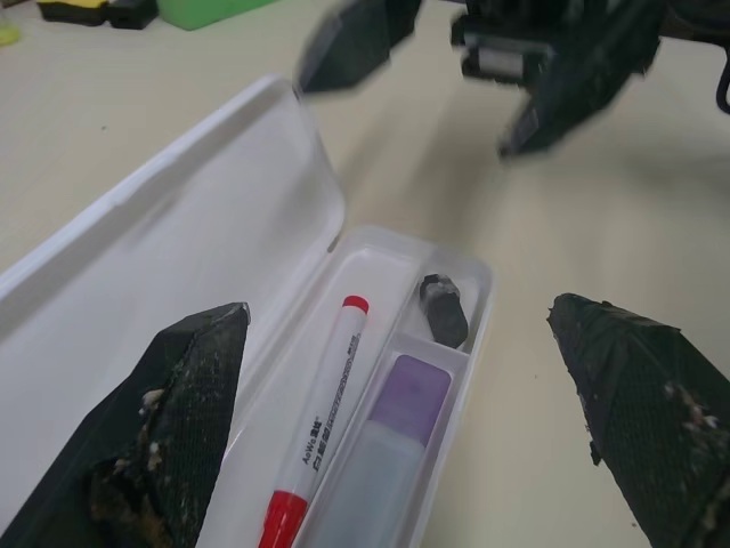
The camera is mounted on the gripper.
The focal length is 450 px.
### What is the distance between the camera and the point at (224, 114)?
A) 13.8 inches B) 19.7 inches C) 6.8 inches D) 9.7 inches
C

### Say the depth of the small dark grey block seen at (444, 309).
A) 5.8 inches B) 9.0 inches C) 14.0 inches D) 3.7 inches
B

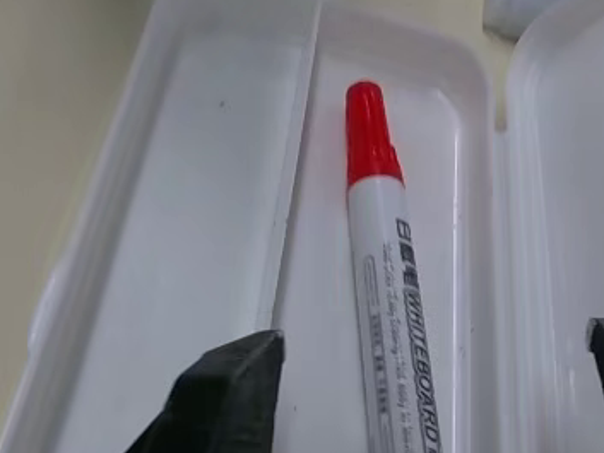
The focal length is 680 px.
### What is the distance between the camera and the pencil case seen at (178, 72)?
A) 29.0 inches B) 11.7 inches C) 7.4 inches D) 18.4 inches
C

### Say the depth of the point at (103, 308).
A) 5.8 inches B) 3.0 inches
A

